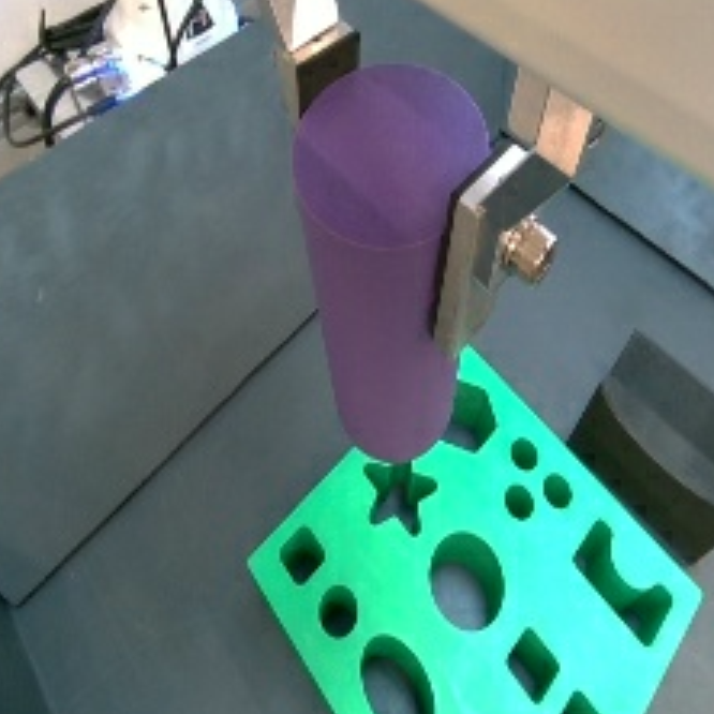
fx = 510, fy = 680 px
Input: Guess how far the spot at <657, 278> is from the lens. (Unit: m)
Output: approximately 0.551 meters
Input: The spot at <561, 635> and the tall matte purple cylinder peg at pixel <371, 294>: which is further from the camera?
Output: the spot at <561, 635>
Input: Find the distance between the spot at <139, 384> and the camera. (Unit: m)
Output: approximately 0.420 meters
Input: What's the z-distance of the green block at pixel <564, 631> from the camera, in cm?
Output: approximately 33.8 centimeters
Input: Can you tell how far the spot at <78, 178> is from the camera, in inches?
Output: approximately 14.8 inches
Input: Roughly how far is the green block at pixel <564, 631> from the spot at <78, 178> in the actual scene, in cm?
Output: approximately 42.5 centimeters
